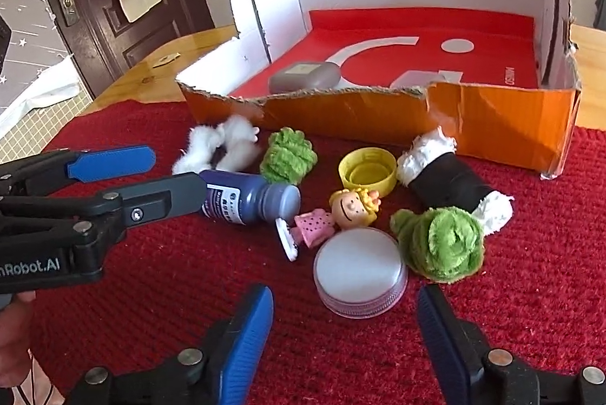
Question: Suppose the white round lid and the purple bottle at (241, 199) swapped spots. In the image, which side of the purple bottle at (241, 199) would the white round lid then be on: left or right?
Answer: Left.

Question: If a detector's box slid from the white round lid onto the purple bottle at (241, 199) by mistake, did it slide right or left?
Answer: Left.

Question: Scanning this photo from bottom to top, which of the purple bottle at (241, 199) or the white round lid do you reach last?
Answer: The purple bottle.

